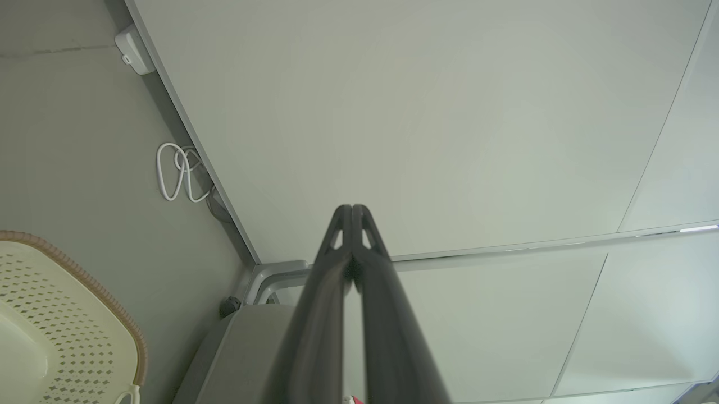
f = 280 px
> From where the camera stands, is the spot at pixel <318, 29> or the spot at pixel <91, 373> closer?
[A] the spot at pixel <318, 29>
[B] the spot at pixel <91, 373>
[B]
> From where the camera stands, is the spot at pixel <565, 45> or the spot at pixel <468, 244> closer?
[A] the spot at pixel <468, 244>
[B] the spot at pixel <565, 45>
[B]
> From where the camera stands, is the spot at pixel <507, 145> or the spot at pixel <462, 229> closer?
[A] the spot at pixel <507, 145>
[B] the spot at pixel <462, 229>
[A]
